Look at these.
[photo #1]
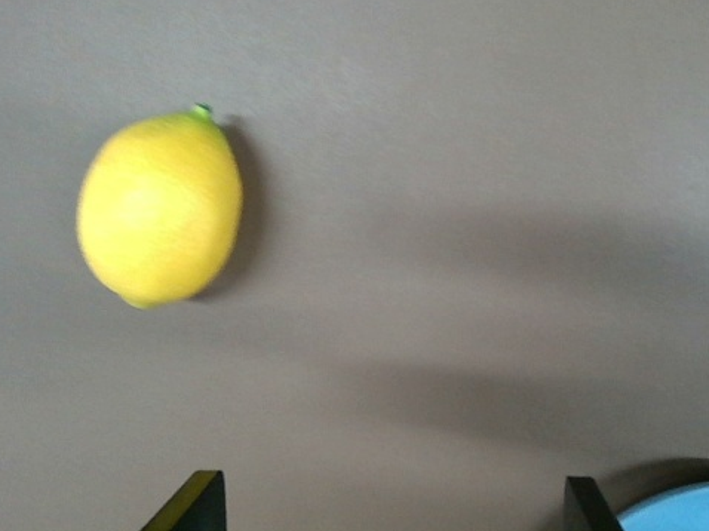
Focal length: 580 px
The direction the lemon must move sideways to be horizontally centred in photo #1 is right.
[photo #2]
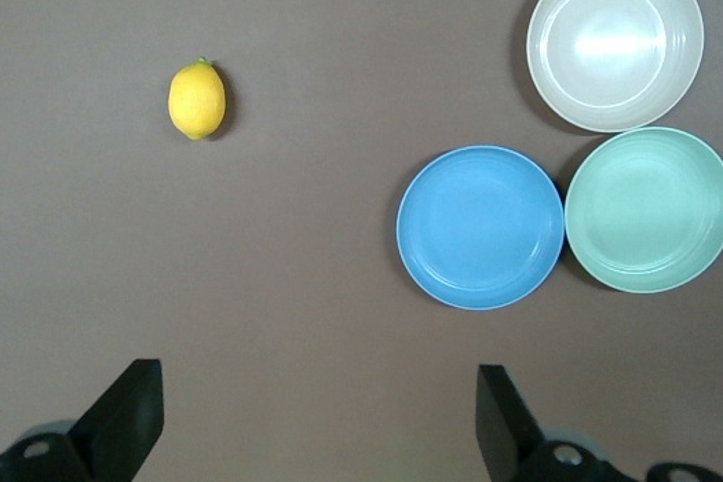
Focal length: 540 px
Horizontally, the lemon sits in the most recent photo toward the left.
